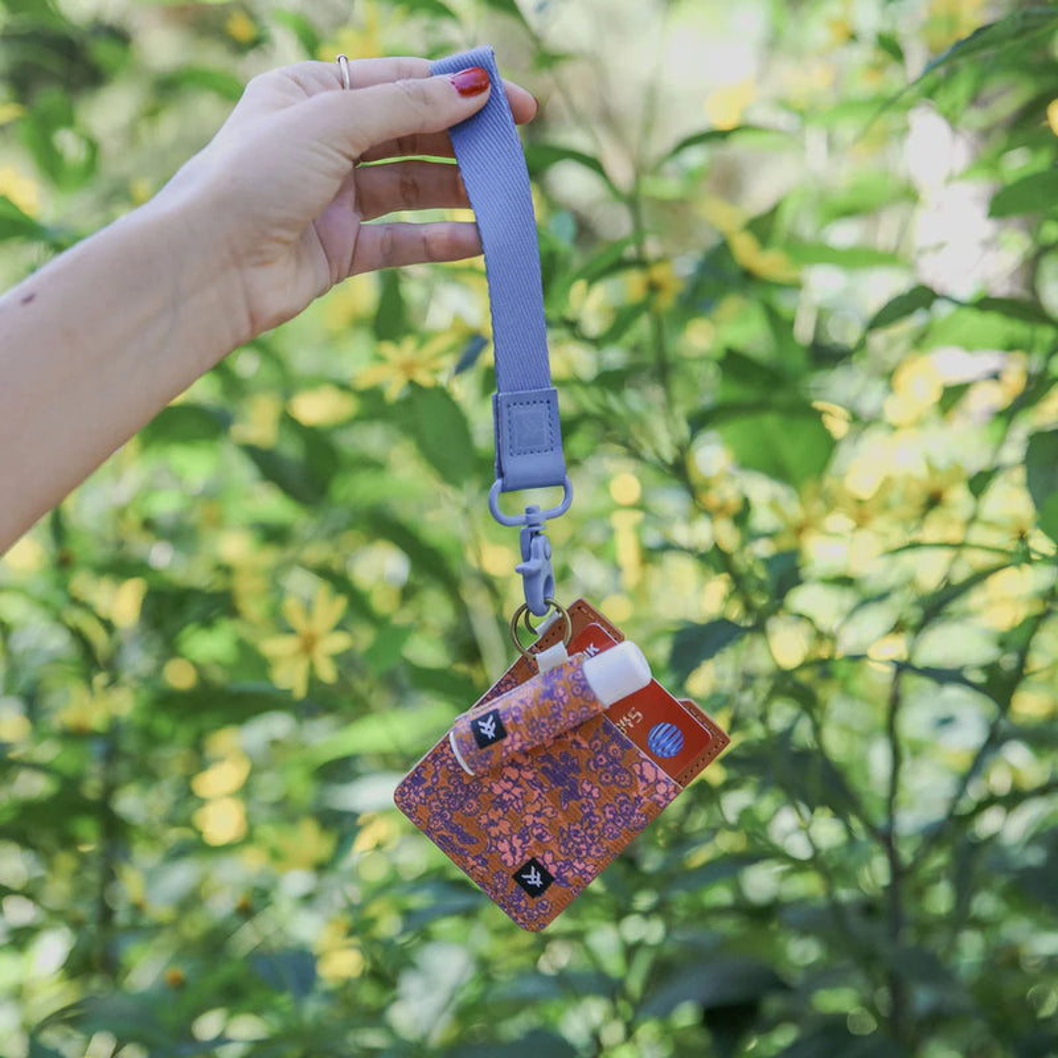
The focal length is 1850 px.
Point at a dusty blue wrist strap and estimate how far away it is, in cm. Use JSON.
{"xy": [515, 316], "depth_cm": 61.4}
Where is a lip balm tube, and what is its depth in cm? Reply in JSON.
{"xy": [546, 705], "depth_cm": 59.2}
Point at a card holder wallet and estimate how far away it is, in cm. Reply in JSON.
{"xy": [550, 795], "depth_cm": 61.3}
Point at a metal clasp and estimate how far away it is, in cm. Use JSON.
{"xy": [533, 545], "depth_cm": 60.3}
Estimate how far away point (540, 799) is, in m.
0.614
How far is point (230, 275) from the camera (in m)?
0.623
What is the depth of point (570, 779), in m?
0.612
